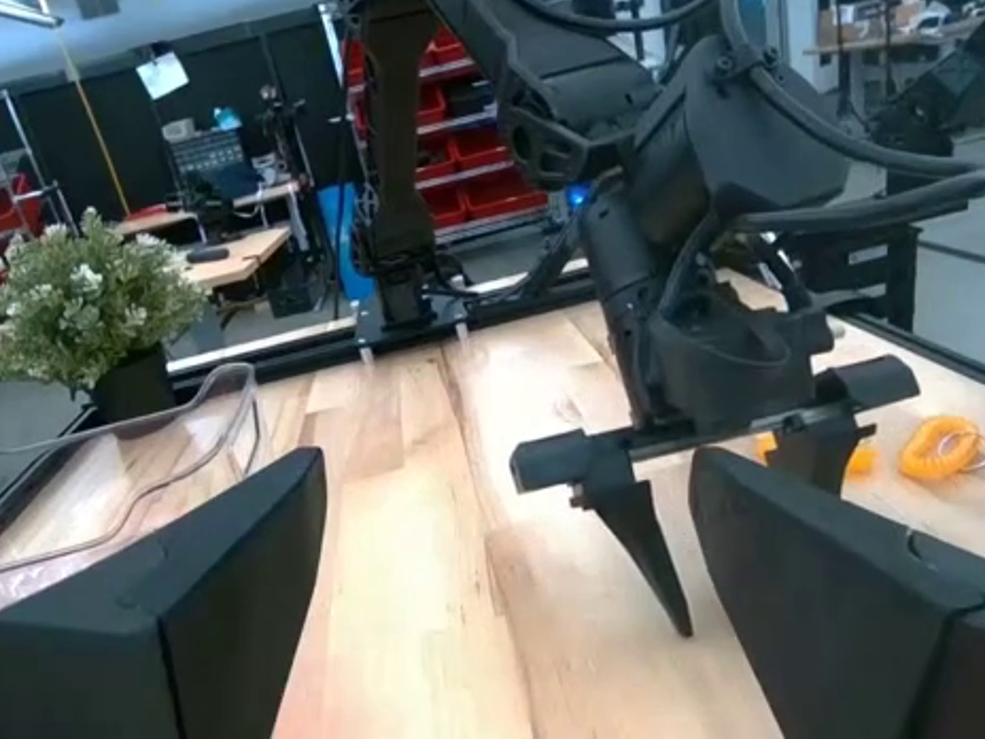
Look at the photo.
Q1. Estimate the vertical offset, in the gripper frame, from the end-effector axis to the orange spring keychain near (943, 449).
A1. down 12.1 centimeters

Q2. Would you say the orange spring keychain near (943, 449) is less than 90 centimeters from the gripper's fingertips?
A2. yes

